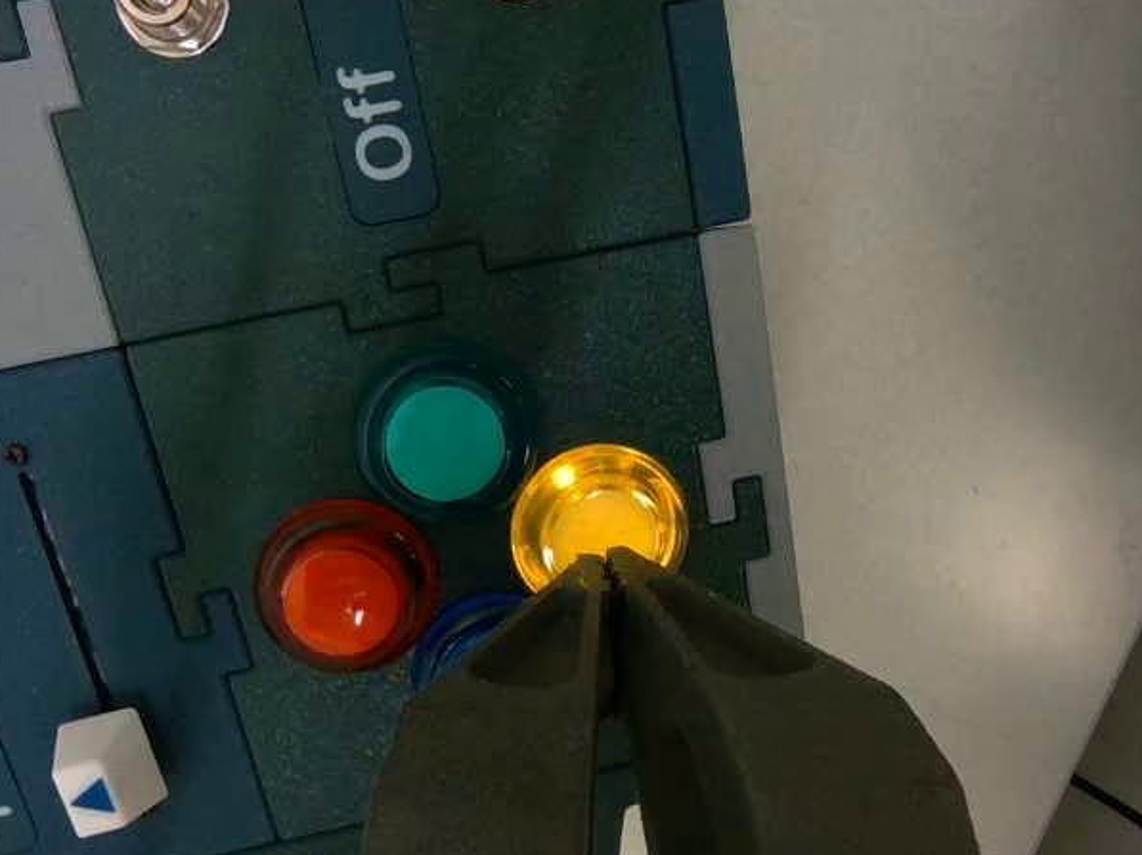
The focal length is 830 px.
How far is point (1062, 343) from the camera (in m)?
0.25
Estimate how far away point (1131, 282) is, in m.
0.25
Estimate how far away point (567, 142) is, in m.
0.14
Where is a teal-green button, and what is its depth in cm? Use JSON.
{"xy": [442, 429], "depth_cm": 13.9}
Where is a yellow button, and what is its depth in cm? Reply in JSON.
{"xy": [601, 500], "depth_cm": 14.5}
